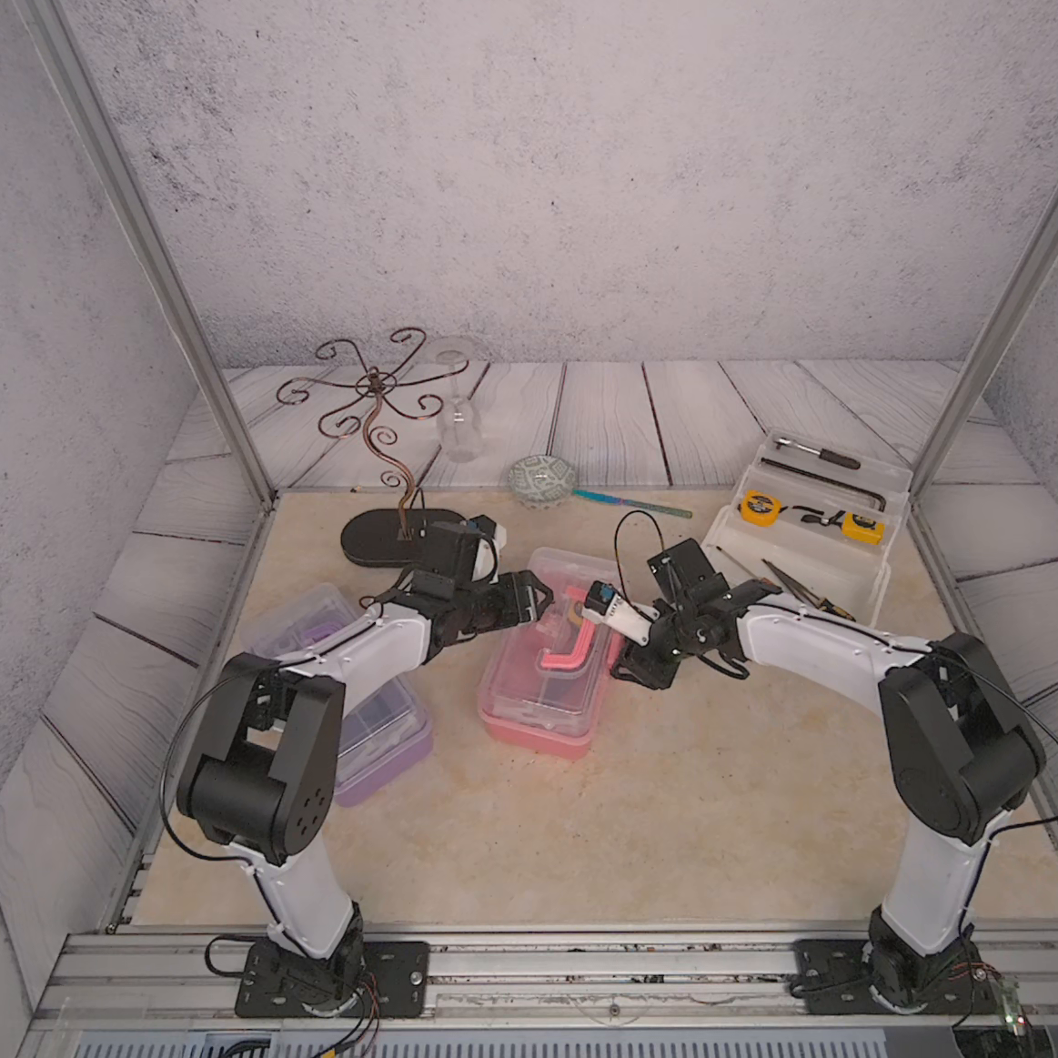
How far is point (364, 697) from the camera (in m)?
0.582
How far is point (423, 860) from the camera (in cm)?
83.5
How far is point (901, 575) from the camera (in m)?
1.111
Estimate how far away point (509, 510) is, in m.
1.196
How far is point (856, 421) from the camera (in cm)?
116.9
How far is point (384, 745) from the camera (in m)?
0.833
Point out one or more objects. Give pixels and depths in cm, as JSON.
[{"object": "long black hex key", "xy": [881, 499], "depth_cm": 106.0}, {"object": "yellow tape measure", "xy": [874, 535], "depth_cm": 103.5}, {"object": "clear glass bottle", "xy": [460, 428], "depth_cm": 106.4}, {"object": "brown metal jewelry stand", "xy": [400, 534], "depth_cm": 114.4}, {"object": "yellow tape measure", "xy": [760, 509], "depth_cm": 107.5}, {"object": "black silver ratchet tool", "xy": [780, 441], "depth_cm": 114.0}]
